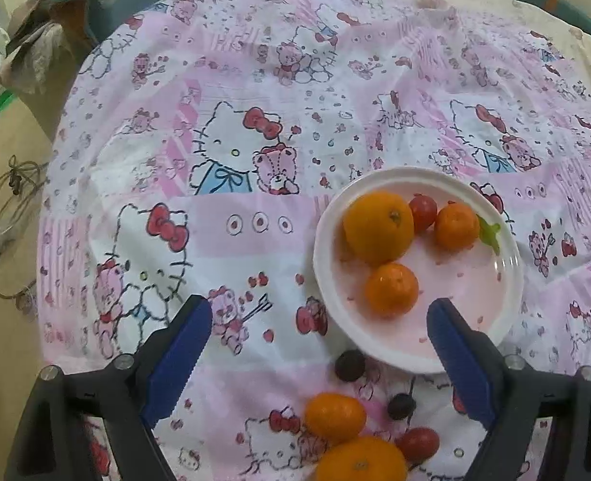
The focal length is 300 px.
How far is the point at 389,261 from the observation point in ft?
0.785

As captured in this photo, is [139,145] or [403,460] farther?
[139,145]

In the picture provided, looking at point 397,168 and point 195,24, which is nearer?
point 397,168

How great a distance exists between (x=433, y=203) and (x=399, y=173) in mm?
47

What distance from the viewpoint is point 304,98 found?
338 millimetres

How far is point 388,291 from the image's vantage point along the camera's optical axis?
0.713ft

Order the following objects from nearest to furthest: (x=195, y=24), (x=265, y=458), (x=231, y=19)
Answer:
(x=265, y=458)
(x=195, y=24)
(x=231, y=19)

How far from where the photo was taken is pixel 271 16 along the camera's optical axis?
0.394 meters

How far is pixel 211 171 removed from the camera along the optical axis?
0.907ft

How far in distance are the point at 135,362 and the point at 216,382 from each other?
5.79 inches

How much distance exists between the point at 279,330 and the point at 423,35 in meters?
0.505

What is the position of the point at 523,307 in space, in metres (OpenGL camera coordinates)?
(0.226, -0.072, -0.229)

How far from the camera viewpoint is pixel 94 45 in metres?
0.274

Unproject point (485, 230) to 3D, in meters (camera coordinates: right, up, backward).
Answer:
(0.191, 0.008, -0.258)

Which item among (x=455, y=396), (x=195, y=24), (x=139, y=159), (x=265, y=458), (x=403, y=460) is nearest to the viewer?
(x=403, y=460)

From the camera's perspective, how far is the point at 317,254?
241mm

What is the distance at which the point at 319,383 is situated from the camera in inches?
8.29

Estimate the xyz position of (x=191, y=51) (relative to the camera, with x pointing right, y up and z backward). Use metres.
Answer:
(-0.160, 0.273, -0.357)

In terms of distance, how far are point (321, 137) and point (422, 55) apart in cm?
25.7

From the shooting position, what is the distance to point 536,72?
16.41 inches

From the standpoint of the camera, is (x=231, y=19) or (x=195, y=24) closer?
(x=195, y=24)

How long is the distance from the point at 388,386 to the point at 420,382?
0.091 ft
